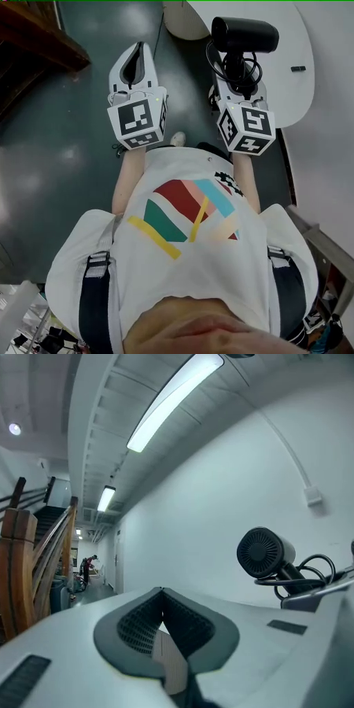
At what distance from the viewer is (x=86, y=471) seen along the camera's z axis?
5.855 ft

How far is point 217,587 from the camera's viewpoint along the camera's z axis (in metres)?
0.89

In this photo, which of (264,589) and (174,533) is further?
(174,533)

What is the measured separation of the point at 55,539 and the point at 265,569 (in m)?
1.87

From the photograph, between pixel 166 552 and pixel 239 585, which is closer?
pixel 239 585

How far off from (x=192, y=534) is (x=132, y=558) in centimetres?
163.6

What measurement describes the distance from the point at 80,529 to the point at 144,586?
14.512 feet

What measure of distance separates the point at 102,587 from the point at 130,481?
13.711 feet

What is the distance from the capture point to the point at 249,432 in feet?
2.57

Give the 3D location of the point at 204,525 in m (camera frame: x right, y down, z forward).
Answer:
(0.248, -0.053, 1.078)

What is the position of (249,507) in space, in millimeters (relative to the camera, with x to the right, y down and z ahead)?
(520, -165, 796)

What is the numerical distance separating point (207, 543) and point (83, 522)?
16.105ft

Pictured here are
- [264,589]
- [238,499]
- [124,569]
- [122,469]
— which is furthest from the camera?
[124,569]

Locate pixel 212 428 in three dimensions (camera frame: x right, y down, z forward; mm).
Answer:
(426, -1151, 1086)

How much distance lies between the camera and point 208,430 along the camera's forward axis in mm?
1127

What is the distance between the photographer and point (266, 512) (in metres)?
0.71

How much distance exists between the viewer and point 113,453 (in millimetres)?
1540

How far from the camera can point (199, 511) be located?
1.14 metres

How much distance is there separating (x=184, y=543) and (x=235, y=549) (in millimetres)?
538

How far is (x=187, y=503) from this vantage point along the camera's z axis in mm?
1272

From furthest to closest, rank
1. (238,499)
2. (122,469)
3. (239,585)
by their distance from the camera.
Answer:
1. (122,469)
2. (238,499)
3. (239,585)

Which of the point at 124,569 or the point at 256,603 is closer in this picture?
the point at 256,603

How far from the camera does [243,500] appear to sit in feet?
2.72
